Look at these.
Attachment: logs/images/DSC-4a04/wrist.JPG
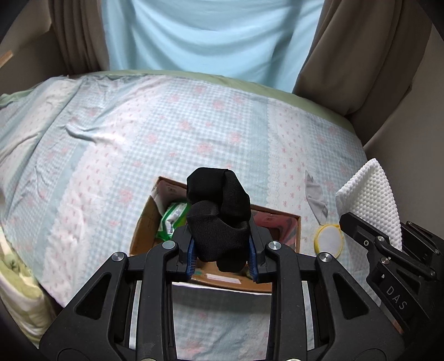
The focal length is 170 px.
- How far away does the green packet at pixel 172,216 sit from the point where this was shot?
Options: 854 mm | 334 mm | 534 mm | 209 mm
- 334 mm
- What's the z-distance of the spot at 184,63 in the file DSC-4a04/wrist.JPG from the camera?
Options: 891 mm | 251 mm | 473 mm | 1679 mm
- 891 mm
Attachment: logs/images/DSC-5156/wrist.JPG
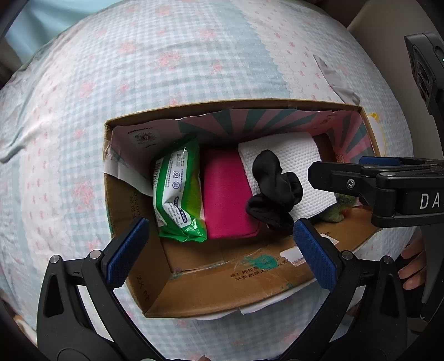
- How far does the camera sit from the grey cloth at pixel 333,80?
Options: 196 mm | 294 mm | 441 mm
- 294 mm
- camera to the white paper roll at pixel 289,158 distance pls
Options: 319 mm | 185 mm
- 185 mm
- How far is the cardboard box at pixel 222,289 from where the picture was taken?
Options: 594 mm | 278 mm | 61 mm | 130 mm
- 130 mm
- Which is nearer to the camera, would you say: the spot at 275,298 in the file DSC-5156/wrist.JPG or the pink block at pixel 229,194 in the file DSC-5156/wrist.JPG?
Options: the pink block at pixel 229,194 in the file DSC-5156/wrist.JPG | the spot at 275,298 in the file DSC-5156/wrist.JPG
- the spot at 275,298 in the file DSC-5156/wrist.JPG
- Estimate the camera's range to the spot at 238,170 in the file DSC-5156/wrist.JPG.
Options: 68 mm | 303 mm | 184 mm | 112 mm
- 184 mm
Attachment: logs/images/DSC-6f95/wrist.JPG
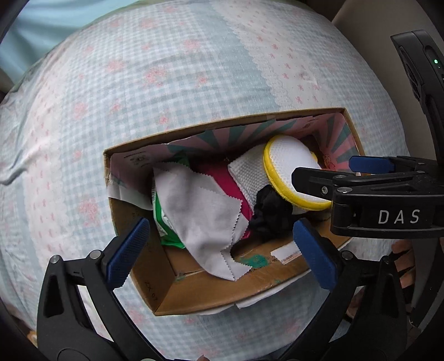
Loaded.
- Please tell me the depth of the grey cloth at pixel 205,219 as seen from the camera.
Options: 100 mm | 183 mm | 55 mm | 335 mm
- 183 mm
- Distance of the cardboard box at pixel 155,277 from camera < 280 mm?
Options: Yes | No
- Yes
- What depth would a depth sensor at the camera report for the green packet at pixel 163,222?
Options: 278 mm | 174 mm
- 174 mm
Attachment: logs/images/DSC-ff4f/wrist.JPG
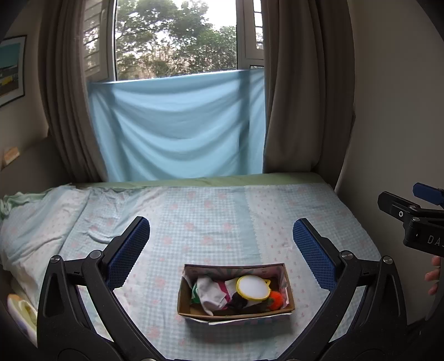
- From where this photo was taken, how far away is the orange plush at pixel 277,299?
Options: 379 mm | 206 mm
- 379 mm
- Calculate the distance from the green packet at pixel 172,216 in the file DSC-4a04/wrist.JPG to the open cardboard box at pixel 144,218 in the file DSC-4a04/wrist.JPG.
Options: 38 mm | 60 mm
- 60 mm
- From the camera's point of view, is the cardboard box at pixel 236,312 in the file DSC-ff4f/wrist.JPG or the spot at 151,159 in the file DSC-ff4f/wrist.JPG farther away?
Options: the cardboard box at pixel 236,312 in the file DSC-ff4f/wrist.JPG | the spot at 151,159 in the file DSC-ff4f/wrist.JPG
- the spot at 151,159 in the file DSC-ff4f/wrist.JPG
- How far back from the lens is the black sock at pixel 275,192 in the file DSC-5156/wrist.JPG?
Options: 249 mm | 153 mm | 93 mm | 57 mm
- 153 mm
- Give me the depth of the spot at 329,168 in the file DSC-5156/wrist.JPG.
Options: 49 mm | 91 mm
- 91 mm
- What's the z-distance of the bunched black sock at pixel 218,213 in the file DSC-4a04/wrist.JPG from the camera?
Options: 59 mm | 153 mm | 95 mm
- 95 mm
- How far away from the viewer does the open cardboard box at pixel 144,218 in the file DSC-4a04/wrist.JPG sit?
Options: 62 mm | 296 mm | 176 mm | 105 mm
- 296 mm
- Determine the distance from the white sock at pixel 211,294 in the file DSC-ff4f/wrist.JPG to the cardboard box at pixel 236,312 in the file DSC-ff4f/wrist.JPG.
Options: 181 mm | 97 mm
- 97 mm
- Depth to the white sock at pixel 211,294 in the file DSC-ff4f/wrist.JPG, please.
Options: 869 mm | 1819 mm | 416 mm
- 416 mm
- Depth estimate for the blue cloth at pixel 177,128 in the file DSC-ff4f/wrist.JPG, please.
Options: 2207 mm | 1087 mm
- 1087 mm
